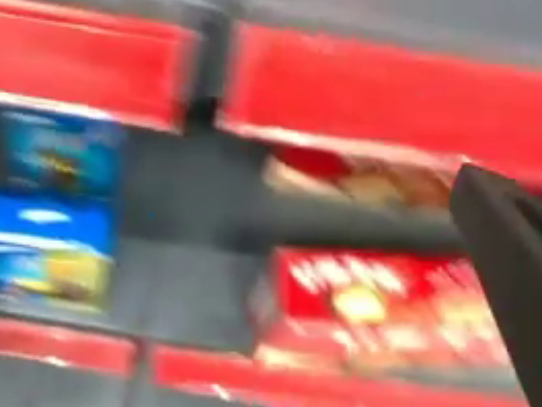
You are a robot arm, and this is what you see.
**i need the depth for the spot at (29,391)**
97.5 centimeters.

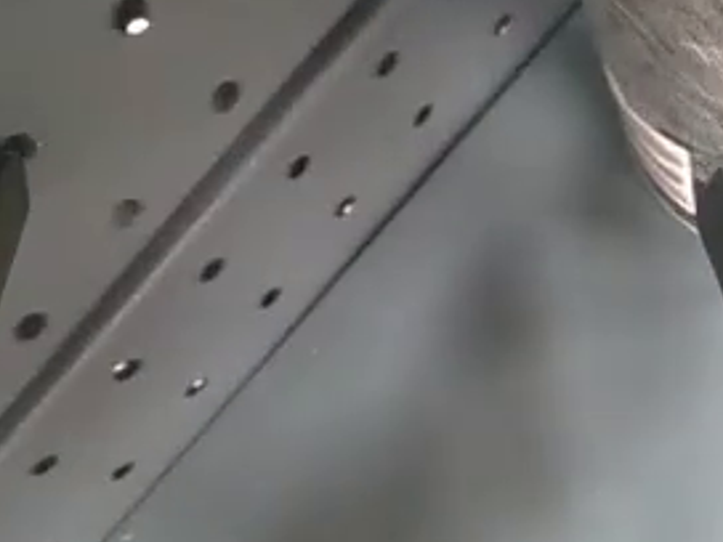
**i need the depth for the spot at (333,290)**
19.9 centimeters.

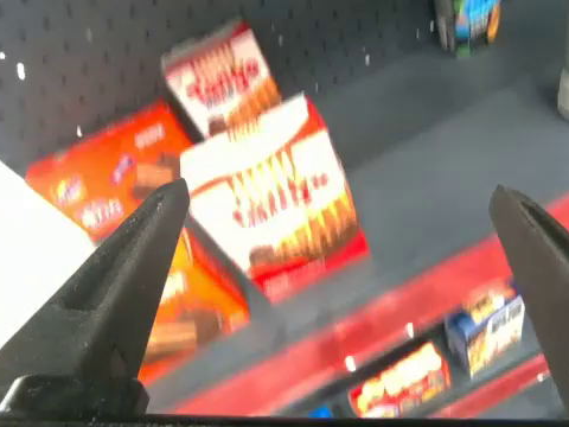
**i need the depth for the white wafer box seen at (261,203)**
25.6 centimeters.

